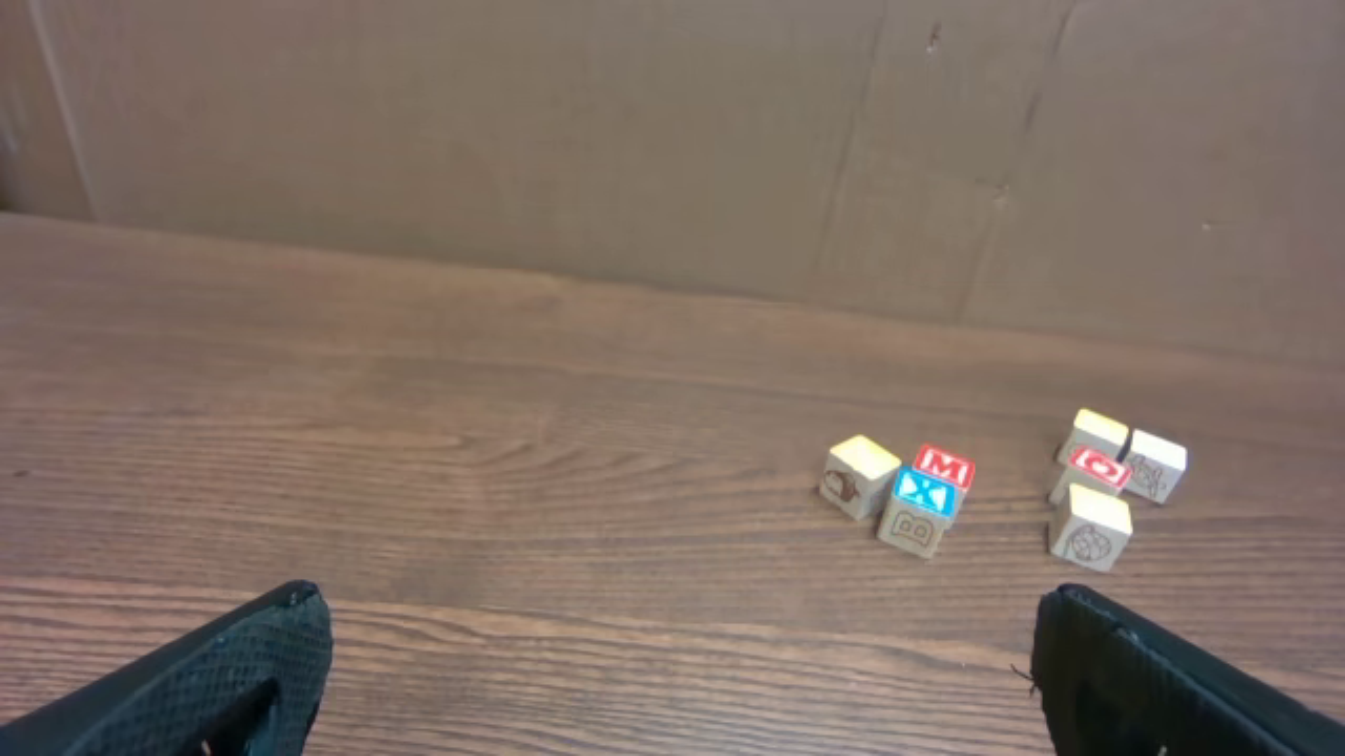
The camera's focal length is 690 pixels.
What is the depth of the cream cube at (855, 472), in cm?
37.9
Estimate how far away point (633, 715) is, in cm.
25.6
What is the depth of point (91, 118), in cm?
55.2
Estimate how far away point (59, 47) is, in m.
0.526
